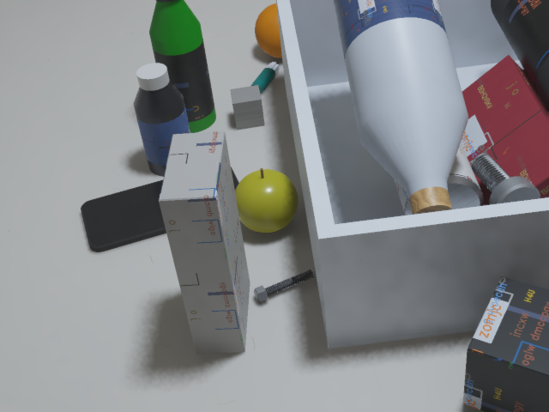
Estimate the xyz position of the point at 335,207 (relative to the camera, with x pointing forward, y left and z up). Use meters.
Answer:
(0.790, -0.059, -0.001)

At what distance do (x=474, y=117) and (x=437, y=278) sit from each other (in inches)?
8.78

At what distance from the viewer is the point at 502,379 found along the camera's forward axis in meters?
0.572

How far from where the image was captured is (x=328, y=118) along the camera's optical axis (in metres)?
0.904

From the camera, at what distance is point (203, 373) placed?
65.7cm

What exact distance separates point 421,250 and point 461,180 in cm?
10.2

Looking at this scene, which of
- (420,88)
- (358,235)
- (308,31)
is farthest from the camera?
(308,31)

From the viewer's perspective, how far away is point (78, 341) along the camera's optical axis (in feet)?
2.285

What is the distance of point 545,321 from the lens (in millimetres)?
582

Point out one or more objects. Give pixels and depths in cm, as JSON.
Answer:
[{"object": "bolt", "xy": [280, 286], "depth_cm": 71.0}, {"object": "block", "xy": [247, 107], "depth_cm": 89.4}]

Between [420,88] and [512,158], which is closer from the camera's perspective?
[420,88]

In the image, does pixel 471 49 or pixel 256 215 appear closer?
pixel 256 215

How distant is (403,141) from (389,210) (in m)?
0.159

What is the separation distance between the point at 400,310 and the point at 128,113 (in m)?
0.455

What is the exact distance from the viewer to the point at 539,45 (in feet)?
2.469

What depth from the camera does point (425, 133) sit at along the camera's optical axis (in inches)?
24.67

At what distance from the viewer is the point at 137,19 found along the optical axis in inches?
44.79

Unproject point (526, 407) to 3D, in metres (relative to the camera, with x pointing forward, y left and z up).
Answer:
(0.577, -0.175, -0.140)
